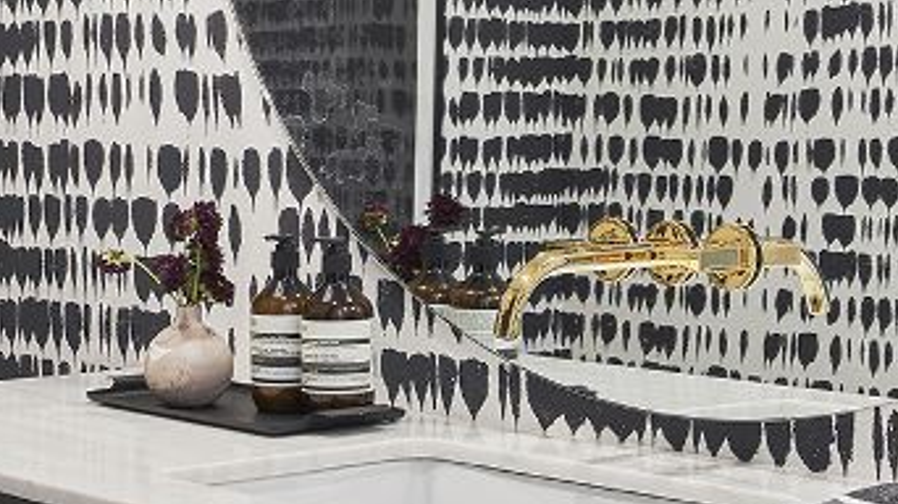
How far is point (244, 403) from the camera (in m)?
2.244
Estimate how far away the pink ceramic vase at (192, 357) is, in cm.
234.4
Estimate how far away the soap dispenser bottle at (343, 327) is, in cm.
224.0
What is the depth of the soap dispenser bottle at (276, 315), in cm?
228.3
